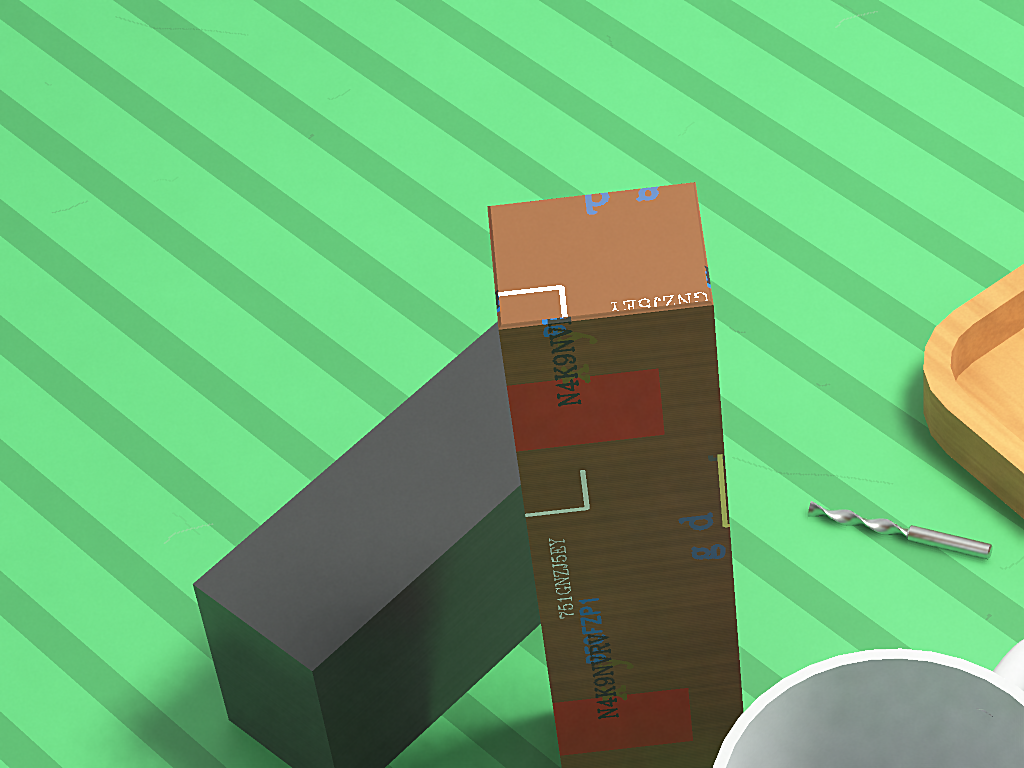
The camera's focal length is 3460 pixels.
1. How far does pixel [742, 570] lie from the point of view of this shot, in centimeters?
Pixel [742, 570] sits about 98.4cm away.
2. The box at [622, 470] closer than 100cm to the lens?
yep
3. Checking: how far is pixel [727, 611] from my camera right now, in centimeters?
I'd say 86.6cm.
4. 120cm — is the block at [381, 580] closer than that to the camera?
yep
